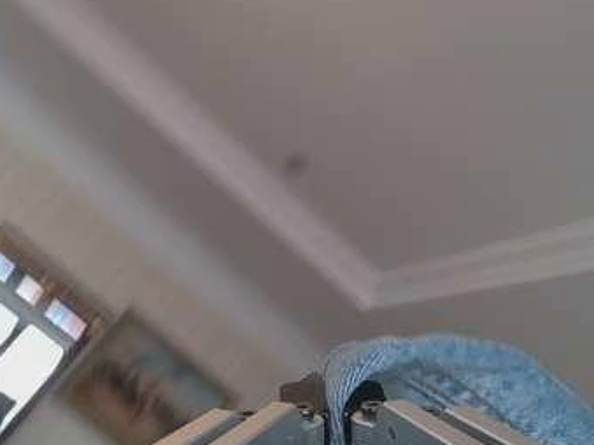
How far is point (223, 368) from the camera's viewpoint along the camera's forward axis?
3.52 m

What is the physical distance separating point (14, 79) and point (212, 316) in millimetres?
1469

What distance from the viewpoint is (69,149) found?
320.8cm

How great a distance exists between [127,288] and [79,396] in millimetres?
548

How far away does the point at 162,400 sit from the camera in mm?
3291

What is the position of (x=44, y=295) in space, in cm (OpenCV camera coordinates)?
(-113.1, 32.7, 307.1)

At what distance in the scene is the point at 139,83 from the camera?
264.7cm

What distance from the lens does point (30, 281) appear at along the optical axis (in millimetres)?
3041

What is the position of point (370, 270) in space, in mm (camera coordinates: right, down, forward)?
(331, 219, 3118)

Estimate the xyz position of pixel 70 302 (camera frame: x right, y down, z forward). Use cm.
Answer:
(-103.2, 36.5, 313.1)

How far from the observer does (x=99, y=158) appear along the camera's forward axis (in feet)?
10.73

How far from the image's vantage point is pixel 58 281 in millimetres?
3118

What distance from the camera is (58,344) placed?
3.05 m

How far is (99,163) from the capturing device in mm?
3281

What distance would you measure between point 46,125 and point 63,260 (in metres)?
0.62
